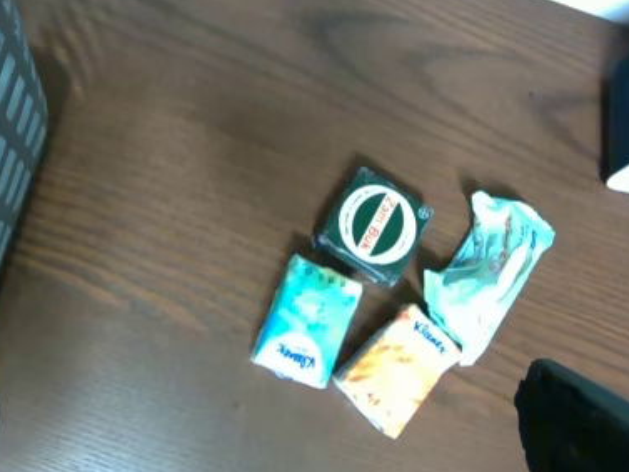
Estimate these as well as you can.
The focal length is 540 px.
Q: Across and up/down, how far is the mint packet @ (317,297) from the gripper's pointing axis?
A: right by 4.3 centimetres / down by 14.2 centimetres
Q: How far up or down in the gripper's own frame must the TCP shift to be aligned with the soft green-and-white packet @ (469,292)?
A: down by 14.3 centimetres
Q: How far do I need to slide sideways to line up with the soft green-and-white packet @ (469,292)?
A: right by 14.5 centimetres
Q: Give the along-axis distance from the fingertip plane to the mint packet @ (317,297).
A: approximately 22.2 centimetres
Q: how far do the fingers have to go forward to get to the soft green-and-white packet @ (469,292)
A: approximately 22.8 centimetres
